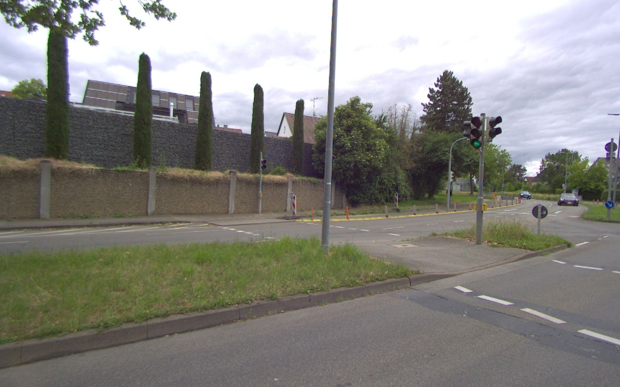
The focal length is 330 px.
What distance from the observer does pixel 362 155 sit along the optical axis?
2331cm

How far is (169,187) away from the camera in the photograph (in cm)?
1673

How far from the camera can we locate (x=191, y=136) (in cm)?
2050

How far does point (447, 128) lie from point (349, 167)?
19.3m

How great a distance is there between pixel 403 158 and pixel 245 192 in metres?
19.7

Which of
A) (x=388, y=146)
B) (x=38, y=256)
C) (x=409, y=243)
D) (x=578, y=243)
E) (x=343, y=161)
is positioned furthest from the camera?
(x=388, y=146)

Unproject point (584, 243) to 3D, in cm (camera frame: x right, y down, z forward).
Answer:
(843, 146, 1008)

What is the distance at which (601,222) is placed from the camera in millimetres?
16565

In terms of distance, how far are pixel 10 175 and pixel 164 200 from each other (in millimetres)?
5757

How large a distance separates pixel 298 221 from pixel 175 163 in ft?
24.4

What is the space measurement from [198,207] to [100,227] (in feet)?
17.8

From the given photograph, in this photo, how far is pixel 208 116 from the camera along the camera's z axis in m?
19.6

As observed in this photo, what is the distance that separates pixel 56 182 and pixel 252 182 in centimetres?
908

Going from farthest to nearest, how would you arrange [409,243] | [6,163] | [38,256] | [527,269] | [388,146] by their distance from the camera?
[388,146], [6,163], [409,243], [527,269], [38,256]

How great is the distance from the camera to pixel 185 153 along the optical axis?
20355 millimetres

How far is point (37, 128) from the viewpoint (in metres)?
16.1

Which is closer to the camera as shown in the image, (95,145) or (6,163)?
(6,163)

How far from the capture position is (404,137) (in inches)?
1224

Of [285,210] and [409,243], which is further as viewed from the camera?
[285,210]

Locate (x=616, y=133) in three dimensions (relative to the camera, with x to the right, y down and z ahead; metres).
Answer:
(26.57, -4.99, 28.45)

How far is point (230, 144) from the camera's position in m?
22.1

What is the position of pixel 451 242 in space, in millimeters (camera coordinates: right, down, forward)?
(3916, 1304, 9151)

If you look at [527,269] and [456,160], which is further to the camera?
[456,160]
